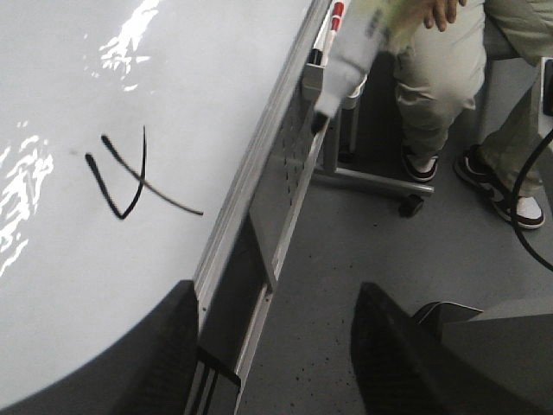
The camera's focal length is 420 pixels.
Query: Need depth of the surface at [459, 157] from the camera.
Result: about 125.4 cm
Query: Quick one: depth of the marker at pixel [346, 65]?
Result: about 14.1 cm
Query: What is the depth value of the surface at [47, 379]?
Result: about 21.6 cm
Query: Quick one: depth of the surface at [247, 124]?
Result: about 33.4 cm
